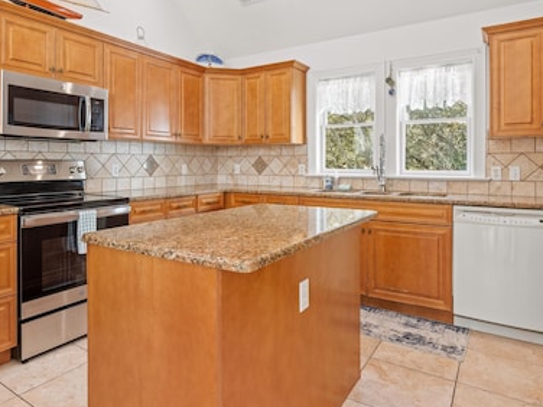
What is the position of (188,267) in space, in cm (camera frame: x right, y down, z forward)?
(-26, 19, 123)

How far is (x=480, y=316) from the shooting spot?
3.10m

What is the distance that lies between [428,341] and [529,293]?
772mm

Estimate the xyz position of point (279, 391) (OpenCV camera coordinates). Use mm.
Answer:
(23, 683, 1520)

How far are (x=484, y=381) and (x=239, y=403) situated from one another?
1.79m

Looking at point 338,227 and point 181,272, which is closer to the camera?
point 181,272

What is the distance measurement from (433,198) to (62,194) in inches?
118

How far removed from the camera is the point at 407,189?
3894 millimetres

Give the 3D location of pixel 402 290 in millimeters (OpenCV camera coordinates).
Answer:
(1060, 699, 3383)

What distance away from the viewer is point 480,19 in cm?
345

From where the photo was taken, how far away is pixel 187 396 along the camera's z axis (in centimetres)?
128

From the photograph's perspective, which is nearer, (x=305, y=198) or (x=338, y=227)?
(x=338, y=227)

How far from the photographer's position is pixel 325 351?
1.89 m

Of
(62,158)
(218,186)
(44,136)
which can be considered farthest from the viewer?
(218,186)

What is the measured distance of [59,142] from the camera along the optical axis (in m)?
3.17

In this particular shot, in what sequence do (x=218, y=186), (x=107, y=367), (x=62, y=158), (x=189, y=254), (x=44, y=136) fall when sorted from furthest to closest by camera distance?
(x=218, y=186)
(x=62, y=158)
(x=44, y=136)
(x=107, y=367)
(x=189, y=254)

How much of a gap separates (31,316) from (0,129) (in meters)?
1.23

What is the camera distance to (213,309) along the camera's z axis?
1189mm

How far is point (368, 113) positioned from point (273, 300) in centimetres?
313

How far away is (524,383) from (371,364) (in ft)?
2.75

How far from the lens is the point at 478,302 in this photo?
3.10m

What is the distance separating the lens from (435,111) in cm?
378

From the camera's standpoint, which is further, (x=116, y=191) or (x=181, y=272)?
(x=116, y=191)
